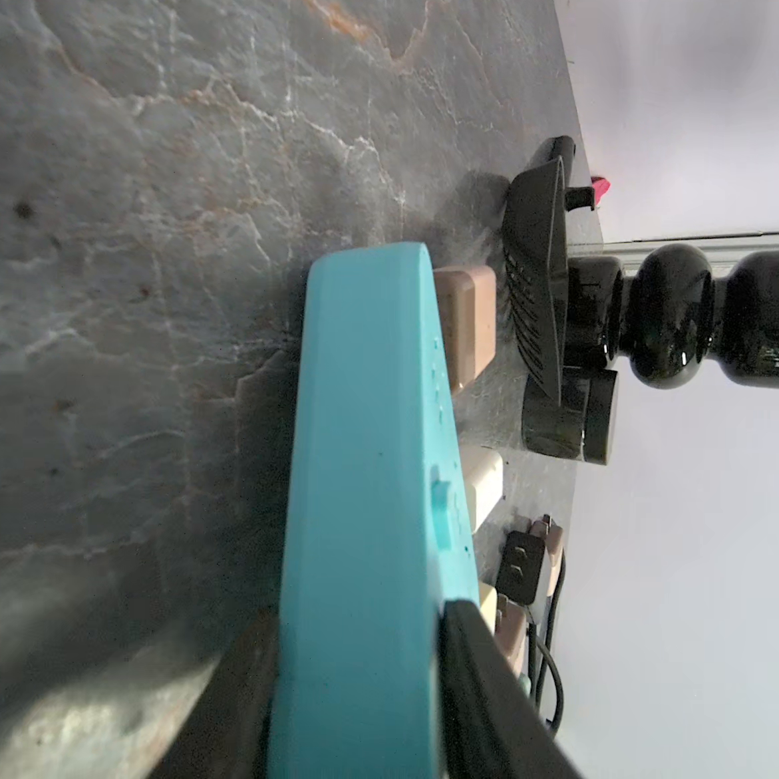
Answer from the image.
left or right of the jaws: the black vase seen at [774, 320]
Tell me briefly. -> Should be right.
Distance the end effector must still advance to draw even with the black vase? Tell me briefly. -> Close to 20.3cm.
